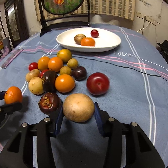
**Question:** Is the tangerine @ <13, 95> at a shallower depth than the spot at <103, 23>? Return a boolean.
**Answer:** True

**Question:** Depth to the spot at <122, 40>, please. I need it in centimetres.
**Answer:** 29 centimetres

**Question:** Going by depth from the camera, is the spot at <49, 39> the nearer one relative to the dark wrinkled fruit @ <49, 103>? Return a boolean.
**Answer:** False

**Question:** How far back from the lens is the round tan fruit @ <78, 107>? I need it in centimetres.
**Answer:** 10 centimetres

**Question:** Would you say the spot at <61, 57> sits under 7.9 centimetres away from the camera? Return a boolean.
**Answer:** False

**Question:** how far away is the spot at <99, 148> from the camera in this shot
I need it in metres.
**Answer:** 0.09 metres

